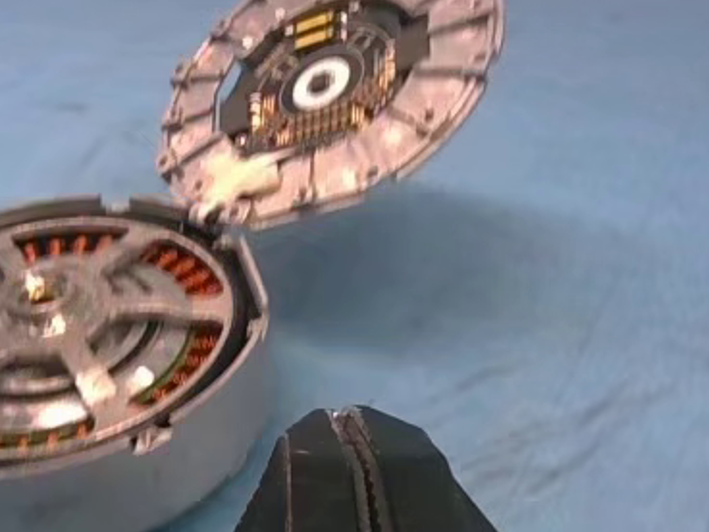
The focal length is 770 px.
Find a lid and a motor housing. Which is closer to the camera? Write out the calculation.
Lid: pixel (330, 76), depth ≈ 19.6 cm
Motor housing: pixel (87, 492), depth ≈ 14.0 cm
Comparison: 14.0 < 19.6
Closer to the camera: motor housing
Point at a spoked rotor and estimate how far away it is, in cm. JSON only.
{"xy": [39, 338], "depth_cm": 16.2}
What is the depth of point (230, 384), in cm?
15.1
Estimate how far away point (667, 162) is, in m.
0.263
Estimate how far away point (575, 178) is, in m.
0.257
